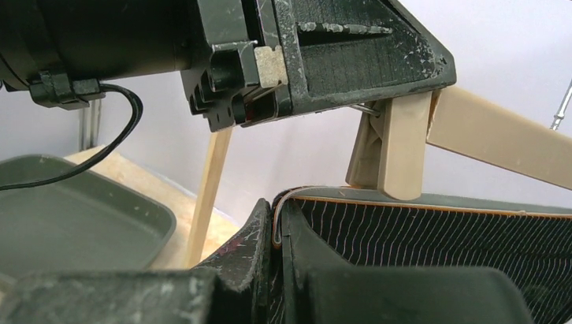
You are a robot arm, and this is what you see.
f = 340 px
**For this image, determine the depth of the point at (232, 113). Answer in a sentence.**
The point at (232, 113) appears at a camera distance of 98 mm.

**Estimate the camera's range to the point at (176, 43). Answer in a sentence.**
In camera coordinates, the point at (176, 43) has a depth of 99 mm.

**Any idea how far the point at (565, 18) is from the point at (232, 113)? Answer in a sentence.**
From the point at (565, 18) to the point at (232, 113) it is 548 mm.

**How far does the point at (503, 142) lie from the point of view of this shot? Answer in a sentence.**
The z-distance from the camera to the point at (503, 142) is 166 mm.

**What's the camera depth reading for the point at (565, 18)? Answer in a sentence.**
Relative to the camera, the point at (565, 18) sits at a depth of 443 mm.

